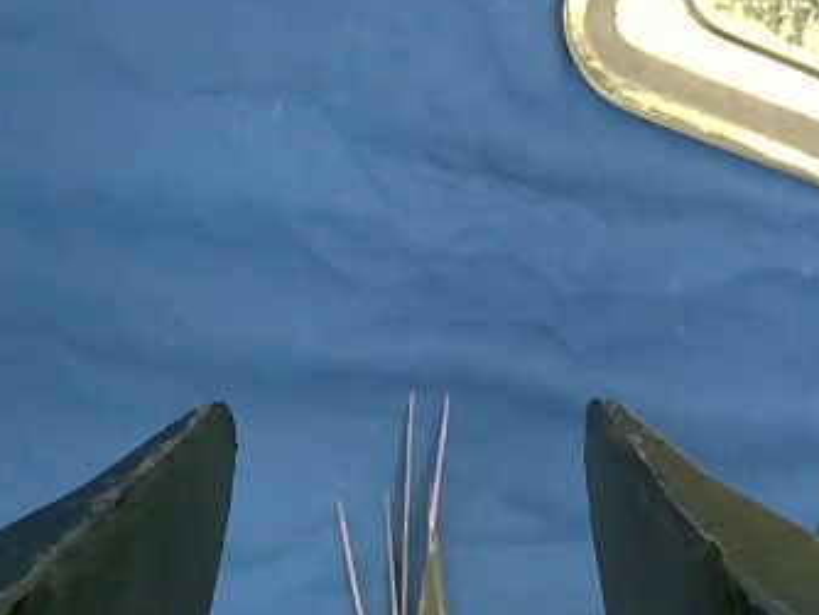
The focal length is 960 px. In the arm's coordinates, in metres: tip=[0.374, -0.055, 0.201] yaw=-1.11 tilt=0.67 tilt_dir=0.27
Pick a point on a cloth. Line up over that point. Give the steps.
Cloth: pixel (194, 101)
Spot straight below the gripper: (350, 230)
Offset right in the image ≈ -0.049 m
Offset up in the image ≈ 0.042 m
Image right, in the arm's axes = (cos(yaw), sin(yaw)) = (cos(-1.11), sin(-1.11)) = (0.445, -0.896)
Image up, in the arm's axes = (-sin(yaw), cos(yaw)) = (0.896, 0.445)
Move = offset right × image right + offset up × image up = -0.049 × (0.445, -0.896) + 0.042 × (0.896, 0.445) = (0.016, 0.063) m
New position = tip + move = (0.374, -0.055) + (0.016, 0.063) = (0.390, 0.008) m
Distance to move = √(0.016² + 0.063²) = 0.065 m
Already lined up (within 0.02 m)? 0.065 ≥ 0.02, so no
